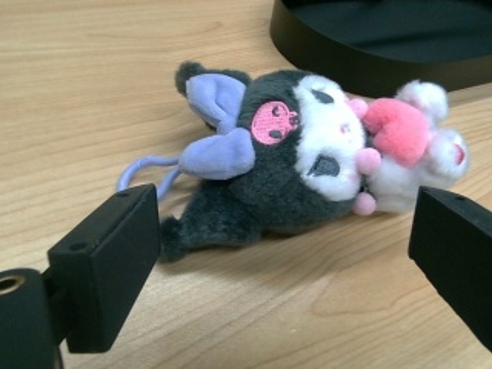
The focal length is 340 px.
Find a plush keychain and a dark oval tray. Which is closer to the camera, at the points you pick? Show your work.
Plush keychain: at (288, 166), depth ≈ 12.2 cm
Dark oval tray: at (460, 43), depth ≈ 29.9 cm
Depths: 12.2 < 29.9
Closer: plush keychain
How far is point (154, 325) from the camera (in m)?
0.12
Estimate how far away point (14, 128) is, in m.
0.17
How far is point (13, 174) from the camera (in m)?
0.15
